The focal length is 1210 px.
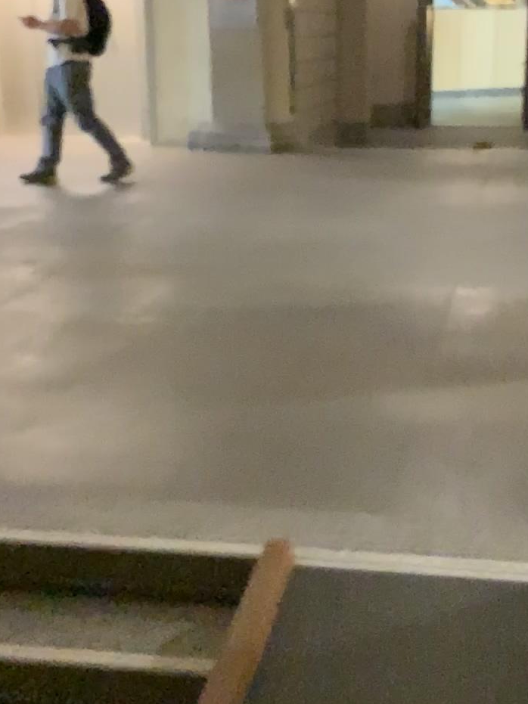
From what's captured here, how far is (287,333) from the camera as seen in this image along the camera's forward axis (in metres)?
4.89

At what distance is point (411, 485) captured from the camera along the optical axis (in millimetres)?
3323

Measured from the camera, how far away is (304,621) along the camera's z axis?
2.64 m

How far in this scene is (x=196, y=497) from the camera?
3.29m

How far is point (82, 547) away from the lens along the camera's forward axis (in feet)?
9.94

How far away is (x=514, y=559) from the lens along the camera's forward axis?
287 cm

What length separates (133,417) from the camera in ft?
12.9

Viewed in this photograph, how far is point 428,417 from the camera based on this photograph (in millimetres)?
3868
